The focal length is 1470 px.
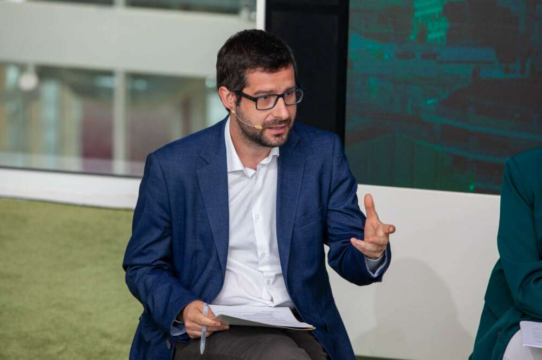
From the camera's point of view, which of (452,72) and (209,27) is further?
(209,27)

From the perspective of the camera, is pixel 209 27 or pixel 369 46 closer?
pixel 369 46

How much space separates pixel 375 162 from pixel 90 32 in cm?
570

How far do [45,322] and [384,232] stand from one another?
137 inches

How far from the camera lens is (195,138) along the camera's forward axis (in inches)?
180

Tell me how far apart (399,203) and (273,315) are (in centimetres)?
243

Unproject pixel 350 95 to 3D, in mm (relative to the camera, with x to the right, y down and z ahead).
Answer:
(347, -367, 6371)

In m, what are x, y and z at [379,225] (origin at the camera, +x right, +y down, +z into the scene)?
(0.30, 0.12, 4.01)

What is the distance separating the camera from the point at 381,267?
420 cm

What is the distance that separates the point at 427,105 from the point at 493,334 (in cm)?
211

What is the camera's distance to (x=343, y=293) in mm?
6578

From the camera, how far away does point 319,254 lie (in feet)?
14.7

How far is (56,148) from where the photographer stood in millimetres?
12625

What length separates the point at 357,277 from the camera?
4.27 meters

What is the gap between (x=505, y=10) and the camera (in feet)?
19.9

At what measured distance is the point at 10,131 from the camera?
12.8 m

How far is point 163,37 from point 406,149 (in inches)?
218

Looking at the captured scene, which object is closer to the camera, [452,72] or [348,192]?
[348,192]

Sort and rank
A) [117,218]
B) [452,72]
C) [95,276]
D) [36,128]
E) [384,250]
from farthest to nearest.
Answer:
[36,128] → [117,218] → [95,276] → [452,72] → [384,250]

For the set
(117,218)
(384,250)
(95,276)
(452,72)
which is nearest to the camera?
(384,250)

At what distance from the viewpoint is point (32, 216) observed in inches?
401

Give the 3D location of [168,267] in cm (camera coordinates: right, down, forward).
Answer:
(-31, 26, 439)

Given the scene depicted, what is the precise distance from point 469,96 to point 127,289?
2.59 meters
